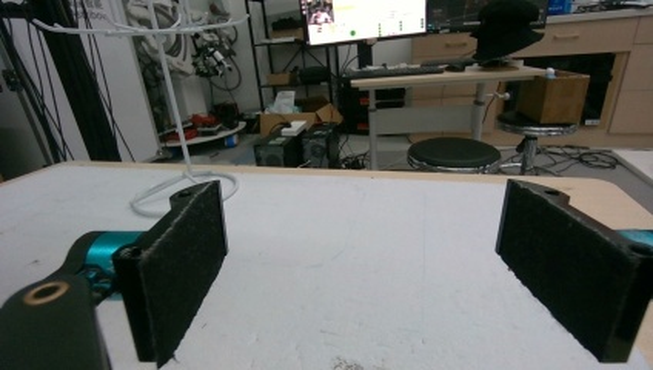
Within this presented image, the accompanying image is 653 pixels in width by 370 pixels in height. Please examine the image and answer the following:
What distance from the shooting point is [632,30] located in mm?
2008

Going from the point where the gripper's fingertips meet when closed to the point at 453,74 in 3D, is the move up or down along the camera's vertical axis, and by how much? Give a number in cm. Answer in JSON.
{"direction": "up", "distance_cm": 47.2}

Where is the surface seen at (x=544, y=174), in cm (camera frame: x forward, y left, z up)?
(200.4, -131.3, 5.7)

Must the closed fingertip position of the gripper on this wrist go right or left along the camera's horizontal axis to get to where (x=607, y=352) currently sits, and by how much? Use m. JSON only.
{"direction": "right", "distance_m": 0.046}

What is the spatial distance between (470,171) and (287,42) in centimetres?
246.6

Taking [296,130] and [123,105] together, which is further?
[123,105]

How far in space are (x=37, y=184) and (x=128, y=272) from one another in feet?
2.148

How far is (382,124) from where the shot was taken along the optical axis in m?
1.937

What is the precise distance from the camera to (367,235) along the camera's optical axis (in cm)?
33.0

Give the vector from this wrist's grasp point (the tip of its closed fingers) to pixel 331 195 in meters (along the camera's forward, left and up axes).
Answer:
(0.307, 0.002, -0.007)

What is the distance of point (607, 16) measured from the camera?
6.619 feet

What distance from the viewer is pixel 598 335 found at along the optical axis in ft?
0.219

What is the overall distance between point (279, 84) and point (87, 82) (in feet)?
6.661

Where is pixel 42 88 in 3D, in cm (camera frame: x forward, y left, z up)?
(150.8, 129.1, 43.5)

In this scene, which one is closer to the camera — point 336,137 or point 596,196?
point 596,196

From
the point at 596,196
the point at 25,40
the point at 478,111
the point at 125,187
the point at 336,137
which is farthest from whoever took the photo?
the point at 336,137

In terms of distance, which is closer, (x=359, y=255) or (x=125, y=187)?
(x=359, y=255)

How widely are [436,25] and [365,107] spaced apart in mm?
1291

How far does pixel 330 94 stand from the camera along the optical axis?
9.979ft

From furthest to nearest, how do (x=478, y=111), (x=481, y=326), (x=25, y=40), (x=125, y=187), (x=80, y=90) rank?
(x=478, y=111)
(x=25, y=40)
(x=80, y=90)
(x=125, y=187)
(x=481, y=326)

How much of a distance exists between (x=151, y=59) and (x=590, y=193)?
115.36 inches

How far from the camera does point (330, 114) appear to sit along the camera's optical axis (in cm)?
286.2

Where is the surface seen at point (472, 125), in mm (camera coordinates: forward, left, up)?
(1891, -824, 333)

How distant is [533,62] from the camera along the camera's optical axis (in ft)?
7.405

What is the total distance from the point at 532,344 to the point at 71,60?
1585 mm

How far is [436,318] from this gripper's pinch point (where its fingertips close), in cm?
15.8

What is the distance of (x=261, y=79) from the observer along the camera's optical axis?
3410 millimetres
